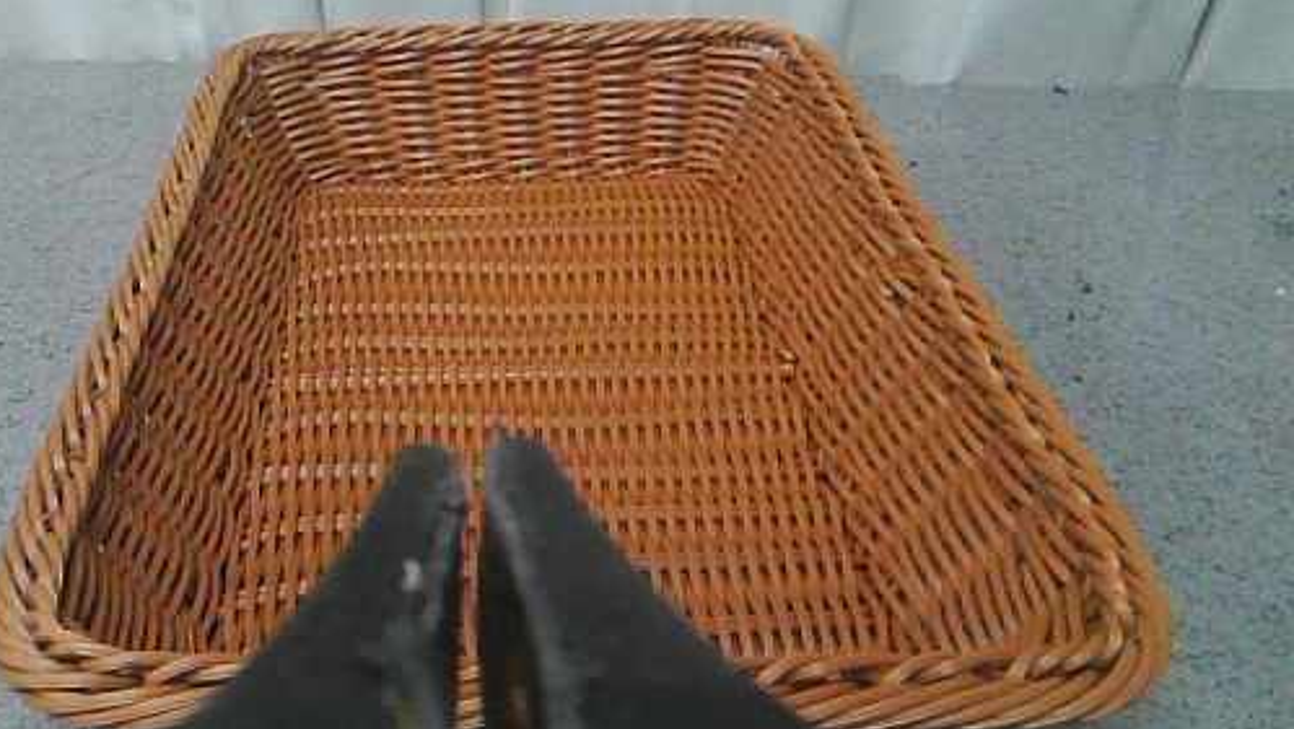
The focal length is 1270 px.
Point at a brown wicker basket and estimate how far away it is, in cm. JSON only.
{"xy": [639, 245], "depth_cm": 48.2}
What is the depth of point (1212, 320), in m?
0.465
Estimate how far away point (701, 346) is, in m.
0.429
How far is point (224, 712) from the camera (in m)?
0.067
